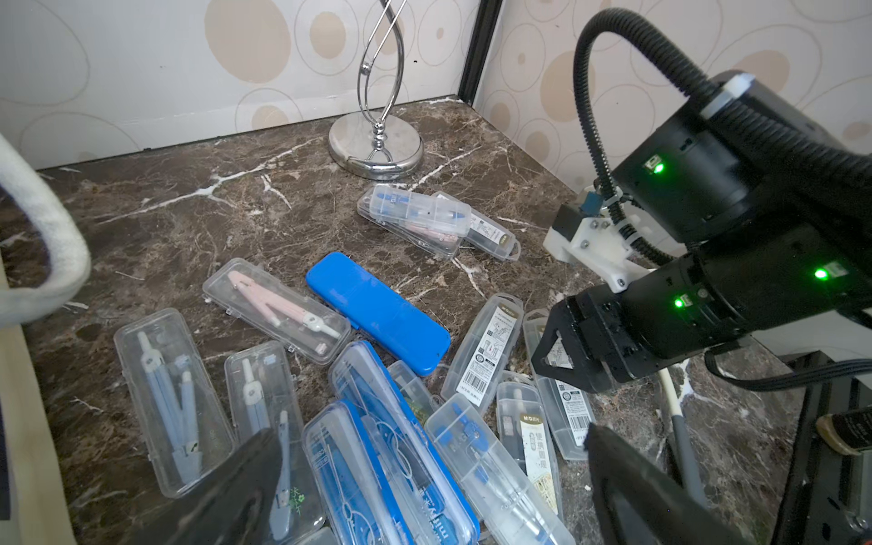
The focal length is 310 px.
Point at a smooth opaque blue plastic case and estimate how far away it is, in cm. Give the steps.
Location: (404, 330)
Edges: (315, 265), (441, 358)
Size in pixels = √((441 − 315)² + (358 − 265)²) = 157 px
Actual size ≈ 15.6 cm
Distance = focal length × actual size / size in pixels = 310 × 15.6 / 157 = 30.8 cm
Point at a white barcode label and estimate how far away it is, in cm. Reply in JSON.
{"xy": [483, 364], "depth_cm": 29.1}
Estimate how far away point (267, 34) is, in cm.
42.1
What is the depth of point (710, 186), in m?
0.153
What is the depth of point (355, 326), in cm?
29.6
